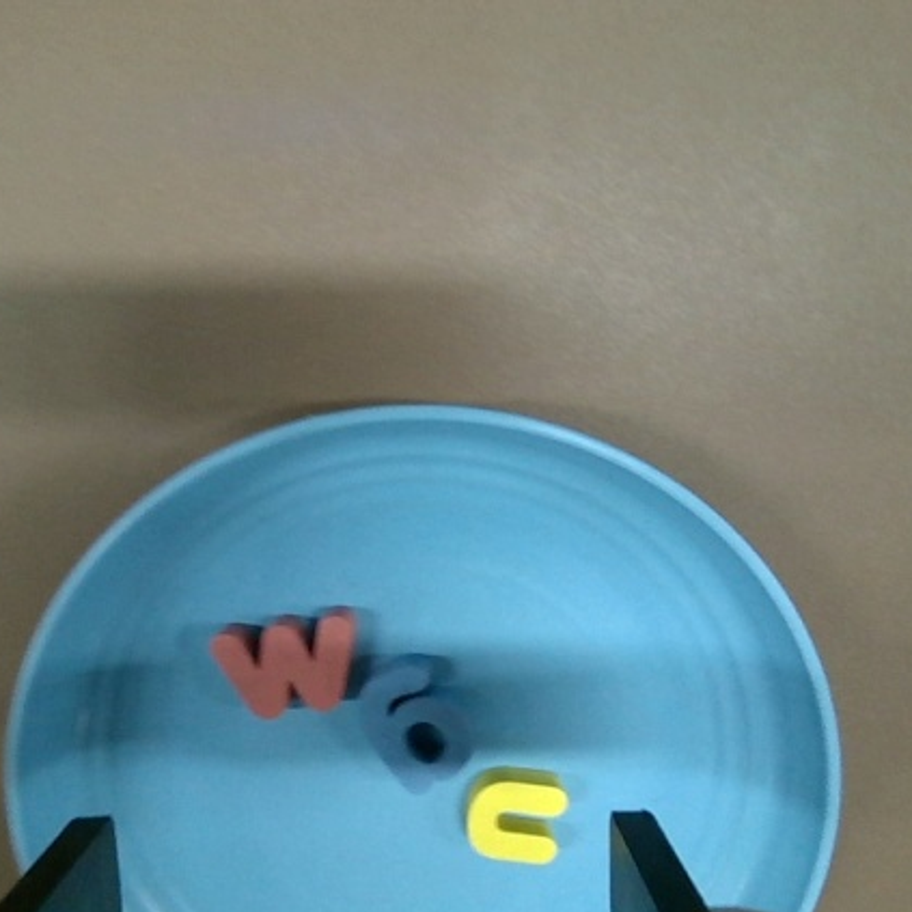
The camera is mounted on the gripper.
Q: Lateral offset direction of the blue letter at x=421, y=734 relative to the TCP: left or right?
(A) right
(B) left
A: (A) right
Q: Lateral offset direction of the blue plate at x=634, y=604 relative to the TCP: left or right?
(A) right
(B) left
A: (A) right
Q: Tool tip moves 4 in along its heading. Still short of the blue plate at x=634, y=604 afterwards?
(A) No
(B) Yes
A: (A) No
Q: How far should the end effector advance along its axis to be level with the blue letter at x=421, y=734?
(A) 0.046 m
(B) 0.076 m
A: (A) 0.046 m
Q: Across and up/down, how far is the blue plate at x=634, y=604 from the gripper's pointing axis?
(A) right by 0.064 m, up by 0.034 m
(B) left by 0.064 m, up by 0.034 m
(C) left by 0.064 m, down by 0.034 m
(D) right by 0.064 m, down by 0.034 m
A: (A) right by 0.064 m, up by 0.034 m
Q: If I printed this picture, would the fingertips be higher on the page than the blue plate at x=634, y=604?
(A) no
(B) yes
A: (A) no
